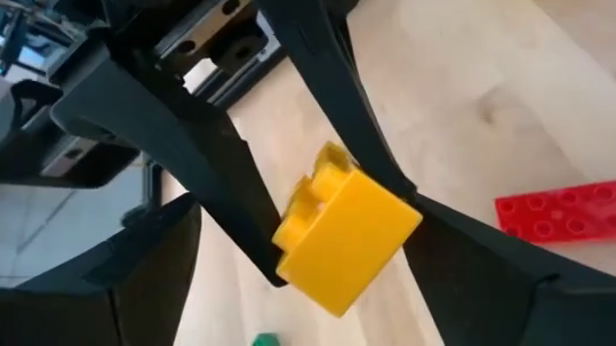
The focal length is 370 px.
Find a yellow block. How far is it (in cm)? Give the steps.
Position in the image: (350, 224)
Opposite edges: (291, 283), (374, 182)
Size in pixels = sqrt((374 - 291)**2 + (283 - 182)**2) = 131 px
Real size ~ 3.2 cm
Depth = focal length * real size / size in pixels = 370 * 3.2 / 131 = 9.0 cm
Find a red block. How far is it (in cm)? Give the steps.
Position in the image: (581, 212)
Opposite edges: (564, 189), (566, 241)
Size in pixels = sqrt((566 - 564)**2 + (241 - 189)**2) = 52 px
Real size ~ 3.0 cm
Depth = focal length * real size / size in pixels = 370 * 3.0 / 52 = 21.3 cm
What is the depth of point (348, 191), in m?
0.087
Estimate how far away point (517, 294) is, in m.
0.064
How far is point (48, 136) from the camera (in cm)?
12.4
